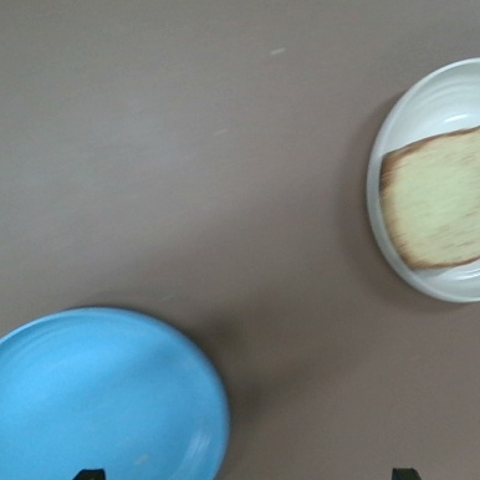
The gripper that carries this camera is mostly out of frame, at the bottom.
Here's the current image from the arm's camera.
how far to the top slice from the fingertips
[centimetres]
32.2cm
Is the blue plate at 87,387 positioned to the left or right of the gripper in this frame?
left
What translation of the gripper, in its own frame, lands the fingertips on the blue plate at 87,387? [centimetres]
left 14.2cm, down 2.8cm, forward 21.1cm
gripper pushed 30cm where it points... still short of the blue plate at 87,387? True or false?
false
